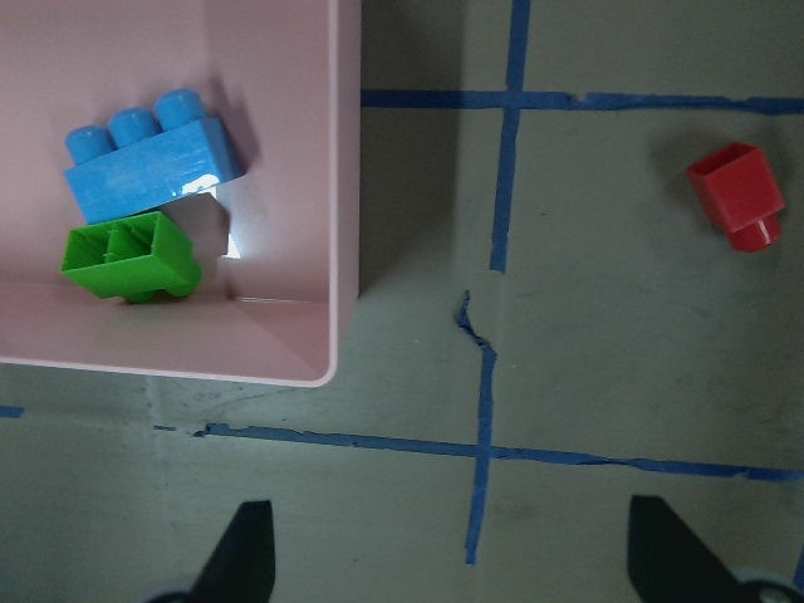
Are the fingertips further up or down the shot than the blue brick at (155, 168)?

In the shot, the fingertips appear further down.

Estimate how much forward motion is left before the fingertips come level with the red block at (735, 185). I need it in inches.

The red block at (735, 185) is 6.6 in ahead.

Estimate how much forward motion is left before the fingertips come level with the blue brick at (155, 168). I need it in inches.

The blue brick at (155, 168) is 7.7 in ahead.

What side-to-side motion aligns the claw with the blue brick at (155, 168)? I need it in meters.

My estimate is 0.159 m to the left.

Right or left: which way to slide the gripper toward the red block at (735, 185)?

The red block at (735, 185)? right.

